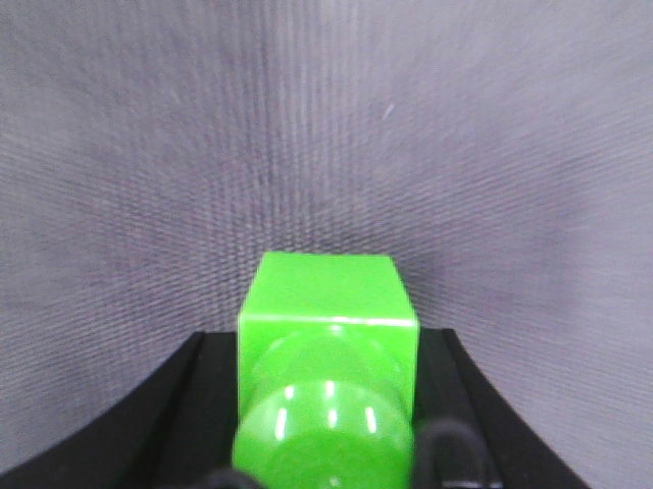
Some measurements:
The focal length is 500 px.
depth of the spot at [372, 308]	10 cm
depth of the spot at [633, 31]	12 cm
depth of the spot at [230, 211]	14 cm
